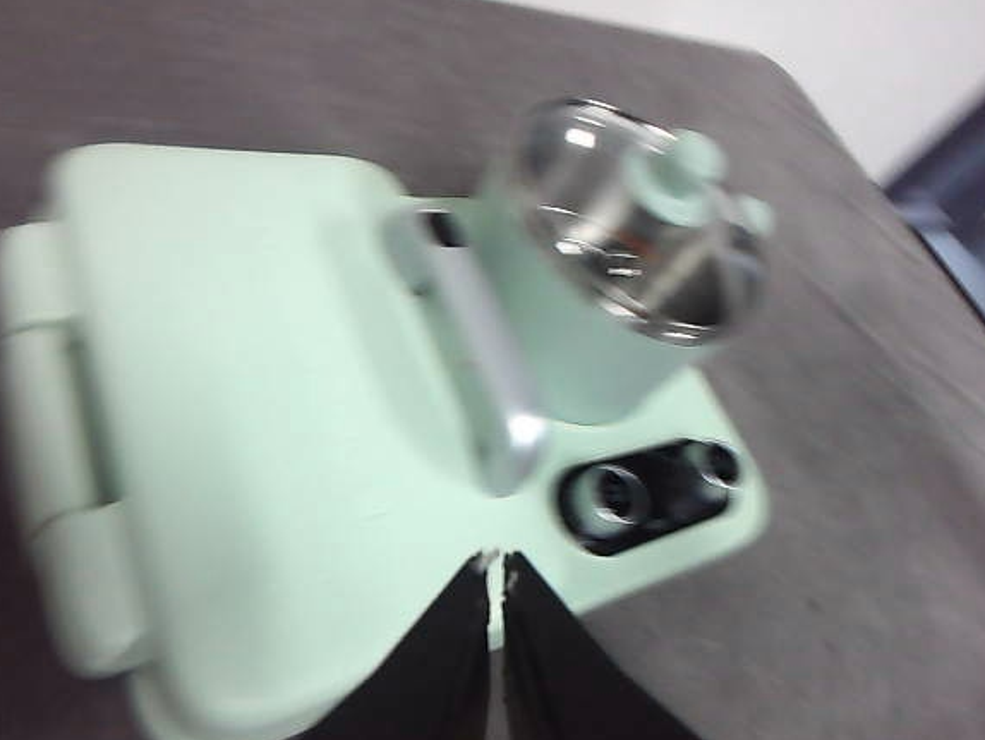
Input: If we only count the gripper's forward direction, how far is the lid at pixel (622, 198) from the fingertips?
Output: 29 cm
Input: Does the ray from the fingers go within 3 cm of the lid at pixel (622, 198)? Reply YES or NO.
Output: NO
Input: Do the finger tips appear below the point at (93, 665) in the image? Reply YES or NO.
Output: NO
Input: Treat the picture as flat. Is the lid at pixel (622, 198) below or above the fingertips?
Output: above
